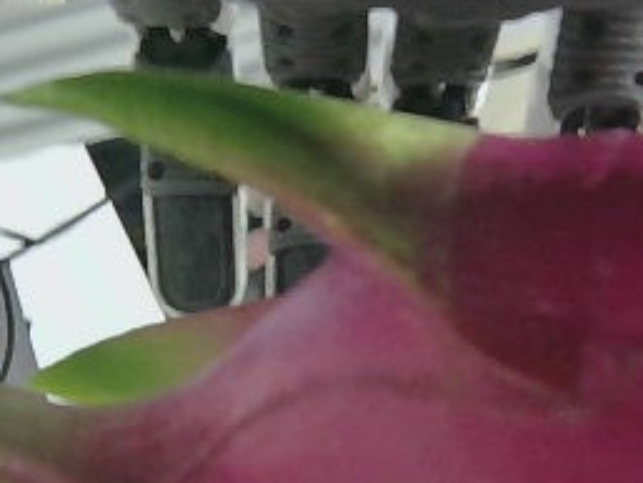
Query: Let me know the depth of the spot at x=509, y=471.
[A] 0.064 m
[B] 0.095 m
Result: B
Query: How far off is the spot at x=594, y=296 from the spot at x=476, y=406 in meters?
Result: 0.014 m
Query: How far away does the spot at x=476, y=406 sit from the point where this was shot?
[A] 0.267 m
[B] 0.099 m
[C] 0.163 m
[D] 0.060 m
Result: B
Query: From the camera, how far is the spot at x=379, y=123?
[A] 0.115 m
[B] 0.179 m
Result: A
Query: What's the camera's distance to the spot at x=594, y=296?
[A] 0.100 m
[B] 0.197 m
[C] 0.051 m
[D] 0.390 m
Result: A
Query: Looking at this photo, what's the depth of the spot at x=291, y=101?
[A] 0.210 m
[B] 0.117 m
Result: B
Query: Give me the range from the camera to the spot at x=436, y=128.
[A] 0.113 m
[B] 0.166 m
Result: A
